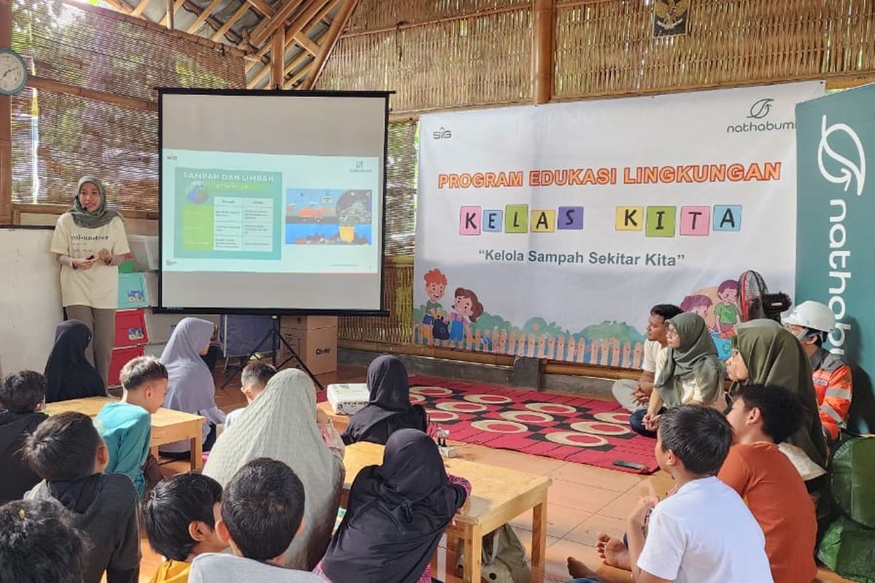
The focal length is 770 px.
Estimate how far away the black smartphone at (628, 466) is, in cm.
414.8
